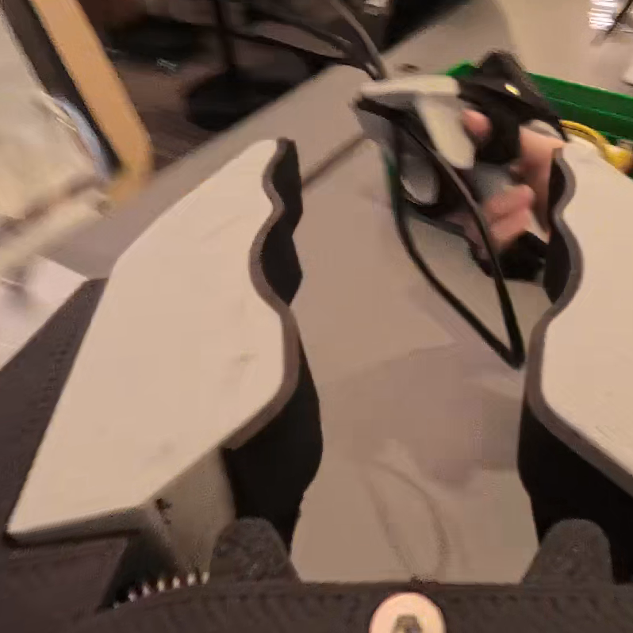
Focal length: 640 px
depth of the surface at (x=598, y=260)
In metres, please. approx. 0.089m
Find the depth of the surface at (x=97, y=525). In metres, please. approx. 0.070m
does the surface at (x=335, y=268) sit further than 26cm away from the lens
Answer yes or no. yes
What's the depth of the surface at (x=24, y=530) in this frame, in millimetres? approx. 71mm
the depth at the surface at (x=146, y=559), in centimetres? approx. 7.0cm
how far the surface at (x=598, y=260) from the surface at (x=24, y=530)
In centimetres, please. approx. 7.5cm
